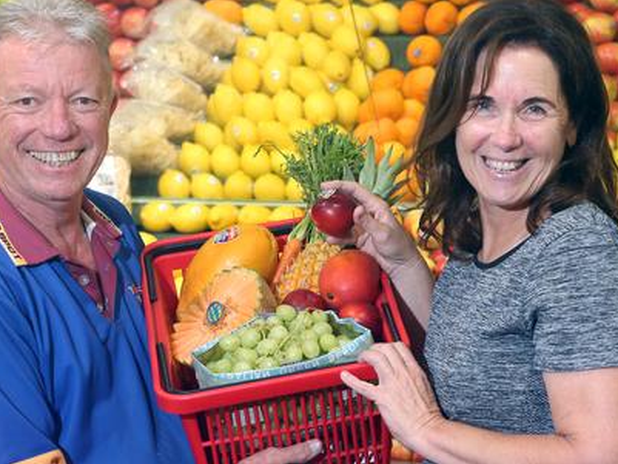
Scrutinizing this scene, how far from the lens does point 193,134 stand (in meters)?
4.80

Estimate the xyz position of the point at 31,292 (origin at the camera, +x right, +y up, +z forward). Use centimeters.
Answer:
(-57, -12, 256)

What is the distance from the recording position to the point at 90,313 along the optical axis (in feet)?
8.76

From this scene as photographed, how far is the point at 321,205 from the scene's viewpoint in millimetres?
2848

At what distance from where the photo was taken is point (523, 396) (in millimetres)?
2335

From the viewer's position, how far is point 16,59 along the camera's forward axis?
8.60 ft

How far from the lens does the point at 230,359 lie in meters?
2.47

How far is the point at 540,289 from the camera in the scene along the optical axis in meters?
2.26

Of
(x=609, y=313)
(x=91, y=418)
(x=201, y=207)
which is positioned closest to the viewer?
(x=609, y=313)

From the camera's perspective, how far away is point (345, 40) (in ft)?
15.6

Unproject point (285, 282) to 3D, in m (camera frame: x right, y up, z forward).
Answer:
(-0.05, -0.12, 2.90)

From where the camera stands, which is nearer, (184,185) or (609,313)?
(609,313)

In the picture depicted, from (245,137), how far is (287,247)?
174 centimetres

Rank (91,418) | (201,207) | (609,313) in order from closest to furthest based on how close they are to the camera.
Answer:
(609,313) < (91,418) < (201,207)

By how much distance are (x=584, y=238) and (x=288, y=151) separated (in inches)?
95.7

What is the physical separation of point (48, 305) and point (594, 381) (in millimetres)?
1110

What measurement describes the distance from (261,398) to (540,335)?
1.78 feet

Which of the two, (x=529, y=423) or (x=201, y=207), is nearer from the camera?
(x=529, y=423)

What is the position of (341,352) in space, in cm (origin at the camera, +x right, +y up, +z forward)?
(6, -23, 245)

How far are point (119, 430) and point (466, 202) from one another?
89 cm

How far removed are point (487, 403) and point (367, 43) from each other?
258 centimetres

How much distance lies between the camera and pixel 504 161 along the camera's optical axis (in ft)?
7.84

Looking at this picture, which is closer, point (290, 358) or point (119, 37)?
point (290, 358)
